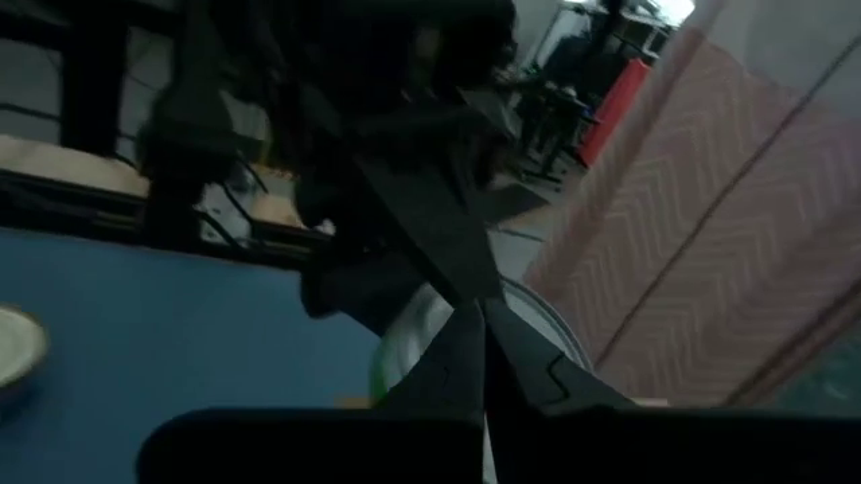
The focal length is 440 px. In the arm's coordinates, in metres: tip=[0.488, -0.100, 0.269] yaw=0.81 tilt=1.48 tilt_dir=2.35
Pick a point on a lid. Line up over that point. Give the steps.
Lid: pixel (22, 334)
Going straight down, the gripper lands: below the picture
Offset right in the picture ≈ -0.228 m
Offset up in the picture ≈ 0.149 m
Picture right, in the arm's axes = (cos(yaw), sin(yaw)) = (cos(0.81), sin(0.81)) = (0.689, 0.724)
Picture up, in the arm's axes = (-sin(yaw), cos(yaw)) = (-0.724, 0.689)
Move = offset right × picture right + offset up × picture up = -0.228 × (0.689, 0.724) + 0.149 × (-0.724, 0.689) = (-0.265, -0.062) m
Target = tip + move = (0.488, -0.100) + (-0.265, -0.062) = (0.223, -0.162) m
Distance to move = √((-0.265)² + (-0.062)²) = 0.272 m
Already lined up (within 0.02 m)? 0.272 ≥ 0.02, so no
